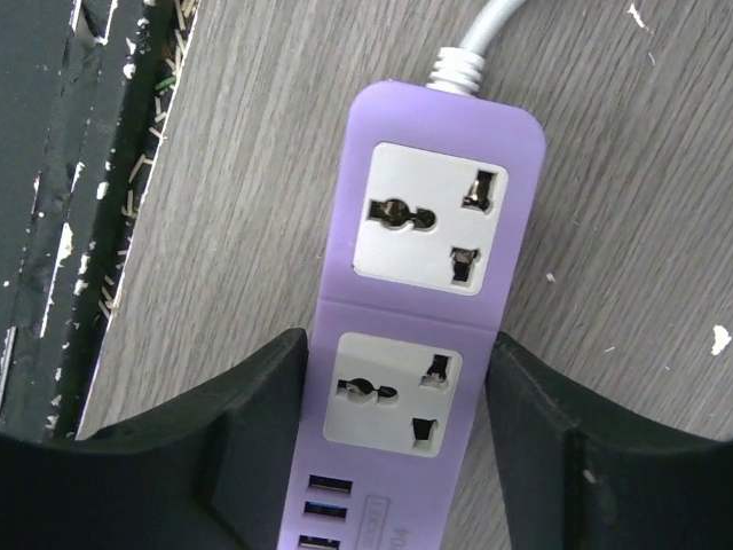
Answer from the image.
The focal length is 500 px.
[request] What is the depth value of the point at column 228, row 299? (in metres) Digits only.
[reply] 0.165
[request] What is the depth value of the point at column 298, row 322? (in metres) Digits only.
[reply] 0.165
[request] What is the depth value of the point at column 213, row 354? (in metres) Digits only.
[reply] 0.170
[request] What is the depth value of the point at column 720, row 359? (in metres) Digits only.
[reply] 0.158
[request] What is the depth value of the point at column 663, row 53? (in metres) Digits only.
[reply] 0.136
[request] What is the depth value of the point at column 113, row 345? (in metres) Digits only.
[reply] 0.171
